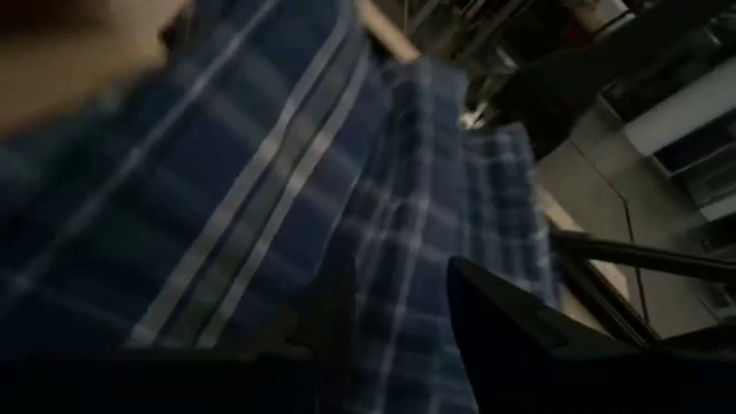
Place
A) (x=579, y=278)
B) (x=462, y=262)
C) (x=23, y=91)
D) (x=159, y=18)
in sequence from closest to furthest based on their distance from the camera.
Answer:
(x=462, y=262)
(x=23, y=91)
(x=159, y=18)
(x=579, y=278)

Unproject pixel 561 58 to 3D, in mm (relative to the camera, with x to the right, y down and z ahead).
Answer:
(203, -164, 394)

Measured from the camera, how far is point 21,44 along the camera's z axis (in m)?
0.230

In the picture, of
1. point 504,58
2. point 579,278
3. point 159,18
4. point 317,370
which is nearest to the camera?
point 317,370

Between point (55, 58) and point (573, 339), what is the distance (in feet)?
1.046

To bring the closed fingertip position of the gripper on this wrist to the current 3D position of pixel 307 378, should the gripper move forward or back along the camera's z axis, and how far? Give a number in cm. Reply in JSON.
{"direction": "back", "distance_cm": 5.4}

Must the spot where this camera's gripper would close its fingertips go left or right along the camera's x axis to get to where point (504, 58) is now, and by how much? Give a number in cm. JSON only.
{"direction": "right", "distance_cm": 106.8}

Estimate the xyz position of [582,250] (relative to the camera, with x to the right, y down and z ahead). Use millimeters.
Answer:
(262, 48, 459)

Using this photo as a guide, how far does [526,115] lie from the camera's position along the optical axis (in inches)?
16.41

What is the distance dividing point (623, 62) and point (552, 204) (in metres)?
0.282

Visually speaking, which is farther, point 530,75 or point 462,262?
point 530,75

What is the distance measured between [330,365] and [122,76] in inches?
11.11

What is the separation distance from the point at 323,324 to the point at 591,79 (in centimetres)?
42.7

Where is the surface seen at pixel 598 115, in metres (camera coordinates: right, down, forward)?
(3.434, -1.447, 5.572)

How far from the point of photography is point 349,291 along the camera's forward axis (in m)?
0.088

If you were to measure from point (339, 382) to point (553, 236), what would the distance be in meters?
0.454

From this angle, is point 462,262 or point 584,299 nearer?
point 462,262

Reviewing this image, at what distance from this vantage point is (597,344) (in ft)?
0.193

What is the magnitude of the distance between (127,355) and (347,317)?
5.7cm

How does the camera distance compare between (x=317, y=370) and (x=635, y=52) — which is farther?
(x=635, y=52)

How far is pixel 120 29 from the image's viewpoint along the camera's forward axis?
28.0 cm

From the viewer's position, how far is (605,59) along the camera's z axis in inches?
15.11

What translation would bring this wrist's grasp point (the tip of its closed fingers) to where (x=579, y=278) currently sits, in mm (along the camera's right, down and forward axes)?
(266, 70, 382)

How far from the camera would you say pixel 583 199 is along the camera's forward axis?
3.644m

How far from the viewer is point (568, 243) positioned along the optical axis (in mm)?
466

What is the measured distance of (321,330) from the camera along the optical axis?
65mm

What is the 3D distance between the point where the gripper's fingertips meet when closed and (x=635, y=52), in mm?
416
